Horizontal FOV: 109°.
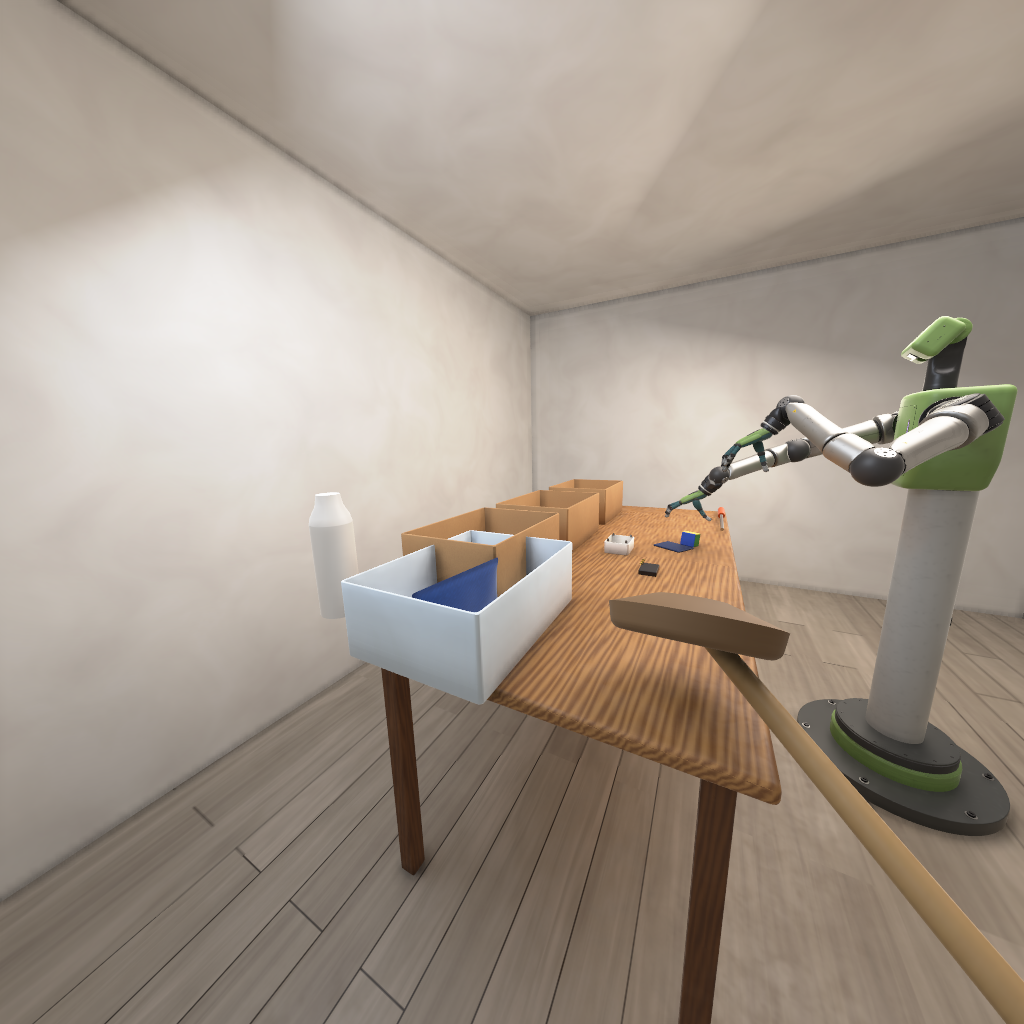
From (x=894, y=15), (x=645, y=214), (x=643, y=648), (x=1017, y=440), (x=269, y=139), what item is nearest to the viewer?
(x=643, y=648)

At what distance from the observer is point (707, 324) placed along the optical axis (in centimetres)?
286.9

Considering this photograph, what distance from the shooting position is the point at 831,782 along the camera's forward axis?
0.449 m

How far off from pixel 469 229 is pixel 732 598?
7.536 ft

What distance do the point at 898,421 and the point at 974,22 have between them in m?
1.163

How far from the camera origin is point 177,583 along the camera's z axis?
4.215ft

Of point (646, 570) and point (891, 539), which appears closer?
point (646, 570)

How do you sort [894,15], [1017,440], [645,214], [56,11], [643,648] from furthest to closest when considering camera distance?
[1017,440] → [645,214] → [894,15] → [56,11] → [643,648]

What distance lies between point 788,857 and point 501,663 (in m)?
1.144

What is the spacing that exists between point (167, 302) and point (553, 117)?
5.024 feet

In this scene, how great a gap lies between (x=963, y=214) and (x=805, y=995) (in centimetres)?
355.1

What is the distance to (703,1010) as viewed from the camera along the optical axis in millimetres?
658

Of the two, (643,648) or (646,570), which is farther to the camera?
(646,570)

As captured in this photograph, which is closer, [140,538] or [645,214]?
[140,538]

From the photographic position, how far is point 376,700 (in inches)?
68.66

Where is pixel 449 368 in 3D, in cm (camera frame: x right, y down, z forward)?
(-43.4, -99.7, 251.6)

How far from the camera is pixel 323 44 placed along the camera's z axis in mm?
1095

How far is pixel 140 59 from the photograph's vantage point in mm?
1116

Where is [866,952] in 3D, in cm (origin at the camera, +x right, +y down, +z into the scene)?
(84.1, 104.5, 85.9)

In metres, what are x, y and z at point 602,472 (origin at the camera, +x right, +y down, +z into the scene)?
(0.868, -0.379, 3.472)

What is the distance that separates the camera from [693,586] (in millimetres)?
1158

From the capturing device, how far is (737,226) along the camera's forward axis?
6.891 feet

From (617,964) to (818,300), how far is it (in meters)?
3.599
